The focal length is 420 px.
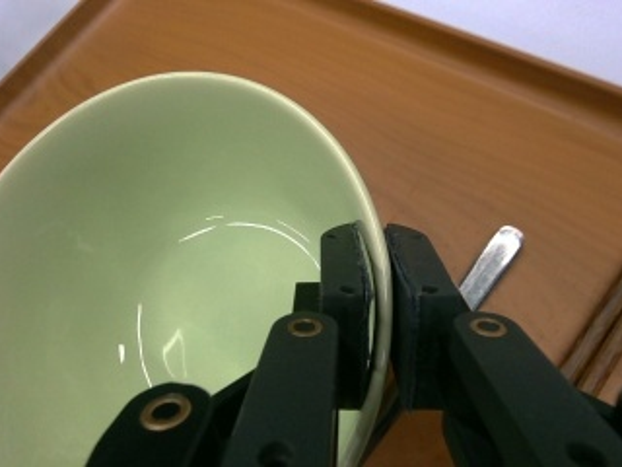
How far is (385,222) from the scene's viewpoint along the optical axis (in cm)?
15.8

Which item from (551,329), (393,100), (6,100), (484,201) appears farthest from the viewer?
(6,100)

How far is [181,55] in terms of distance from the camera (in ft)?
0.768

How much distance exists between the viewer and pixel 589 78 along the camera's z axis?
0.141 metres

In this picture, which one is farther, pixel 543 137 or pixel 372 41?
pixel 372 41

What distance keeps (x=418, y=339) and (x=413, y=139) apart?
111 mm

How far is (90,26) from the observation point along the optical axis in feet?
0.888

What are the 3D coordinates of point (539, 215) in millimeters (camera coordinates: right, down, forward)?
(78, -6, 140)

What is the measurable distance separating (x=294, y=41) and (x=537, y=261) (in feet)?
0.501

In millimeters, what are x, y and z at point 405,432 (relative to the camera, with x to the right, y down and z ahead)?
(29, 62, 129)

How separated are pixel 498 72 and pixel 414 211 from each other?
0.066m

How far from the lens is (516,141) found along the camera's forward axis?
152 millimetres

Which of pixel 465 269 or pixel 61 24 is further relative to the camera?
pixel 61 24

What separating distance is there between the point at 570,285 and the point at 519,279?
0.049 ft

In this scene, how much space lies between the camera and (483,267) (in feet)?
0.452

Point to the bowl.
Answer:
(164,273)

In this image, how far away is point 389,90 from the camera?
0.179 metres

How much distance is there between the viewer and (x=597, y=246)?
13.0cm
